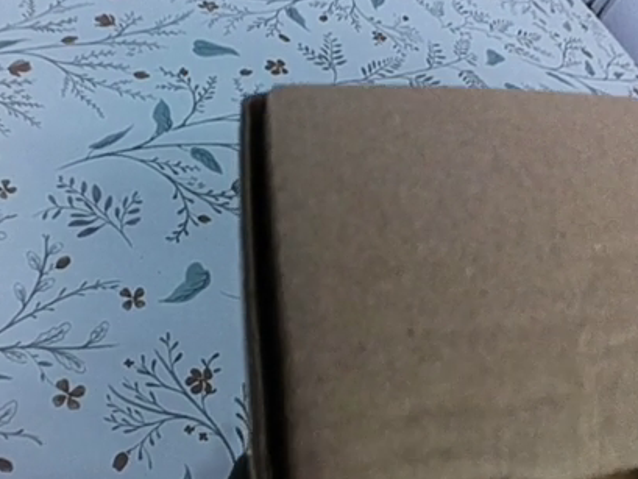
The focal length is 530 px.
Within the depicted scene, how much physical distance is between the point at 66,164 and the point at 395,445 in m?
0.267

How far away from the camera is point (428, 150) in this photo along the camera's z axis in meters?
0.063

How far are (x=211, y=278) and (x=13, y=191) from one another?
11.4 centimetres

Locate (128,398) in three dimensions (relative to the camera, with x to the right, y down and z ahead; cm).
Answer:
(-8.0, 6.9, 21.0)

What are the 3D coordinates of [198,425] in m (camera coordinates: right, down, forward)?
(-0.050, 0.080, 0.214)

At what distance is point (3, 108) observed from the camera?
266 millimetres

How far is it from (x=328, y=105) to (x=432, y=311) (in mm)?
32

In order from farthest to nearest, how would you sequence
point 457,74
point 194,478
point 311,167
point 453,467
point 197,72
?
point 457,74 → point 197,72 → point 194,478 → point 311,167 → point 453,467

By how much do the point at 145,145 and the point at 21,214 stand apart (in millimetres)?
80

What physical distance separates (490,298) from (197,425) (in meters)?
0.192

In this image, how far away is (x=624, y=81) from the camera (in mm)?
522

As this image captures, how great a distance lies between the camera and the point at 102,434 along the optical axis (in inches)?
7.81

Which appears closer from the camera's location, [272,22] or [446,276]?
[446,276]

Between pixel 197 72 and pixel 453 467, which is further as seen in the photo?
pixel 197 72

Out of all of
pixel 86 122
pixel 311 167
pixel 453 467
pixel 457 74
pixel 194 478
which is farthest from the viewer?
pixel 457 74

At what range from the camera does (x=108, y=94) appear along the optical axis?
0.295 m

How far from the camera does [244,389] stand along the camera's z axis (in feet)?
0.749

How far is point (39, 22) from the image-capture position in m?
0.311

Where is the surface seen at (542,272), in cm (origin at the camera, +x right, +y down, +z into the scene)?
(2.3, 0.4, 5.2)

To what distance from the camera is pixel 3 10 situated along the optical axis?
0.308 metres

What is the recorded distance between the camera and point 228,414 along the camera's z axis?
0.220 meters

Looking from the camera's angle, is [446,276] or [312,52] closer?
[446,276]

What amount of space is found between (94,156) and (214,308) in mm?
109
